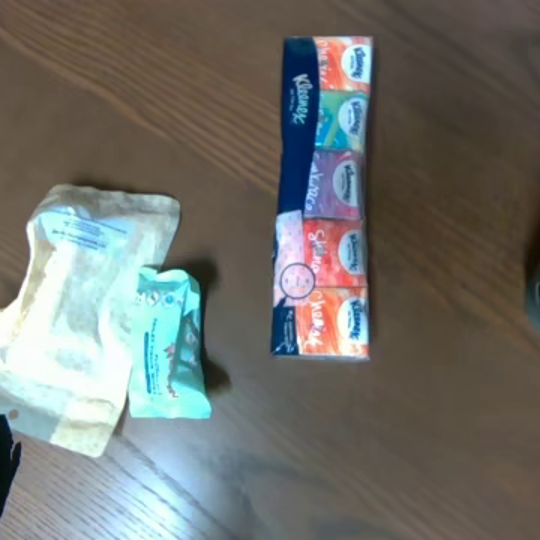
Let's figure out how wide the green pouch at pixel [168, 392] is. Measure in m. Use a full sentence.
The width across the green pouch at pixel [168, 392] works out to 0.054 m.
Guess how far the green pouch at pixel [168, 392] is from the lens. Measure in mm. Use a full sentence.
In camera coordinates, the green pouch at pixel [168, 392] has a depth of 380 mm.
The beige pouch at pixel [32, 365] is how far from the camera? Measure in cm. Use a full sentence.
From where the picture was taken, the beige pouch at pixel [32, 365] is about 40.2 cm away.
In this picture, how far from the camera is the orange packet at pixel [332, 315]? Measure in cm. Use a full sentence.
The z-distance from the camera to the orange packet at pixel [332, 315] is 37.0 cm.
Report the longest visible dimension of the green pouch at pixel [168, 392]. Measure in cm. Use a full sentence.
Based on the photo, the length of the green pouch at pixel [168, 392] is estimated at 11.9 cm.
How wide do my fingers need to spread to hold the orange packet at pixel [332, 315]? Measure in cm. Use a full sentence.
Measured across, the orange packet at pixel [332, 315] comes to 5.4 cm.
